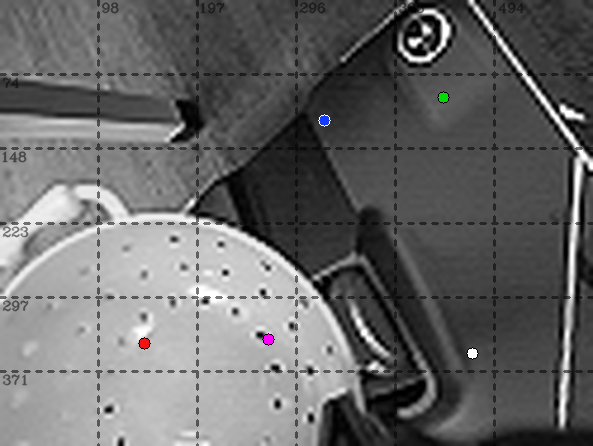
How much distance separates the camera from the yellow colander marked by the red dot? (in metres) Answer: Somewhere near 0.146 metres.
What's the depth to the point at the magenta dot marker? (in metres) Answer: 0.146 metres or so.
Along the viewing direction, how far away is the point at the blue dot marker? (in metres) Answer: The camera is 0.556 metres from the point at the blue dot marker.
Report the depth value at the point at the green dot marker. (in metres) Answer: That's 0.463 metres.
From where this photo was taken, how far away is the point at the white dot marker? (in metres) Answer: Its depth is about 0.448 metres.
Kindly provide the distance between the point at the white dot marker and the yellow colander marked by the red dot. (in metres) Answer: Roughly 0.393 metres.
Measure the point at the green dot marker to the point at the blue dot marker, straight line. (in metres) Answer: About 0.153 metres apart.
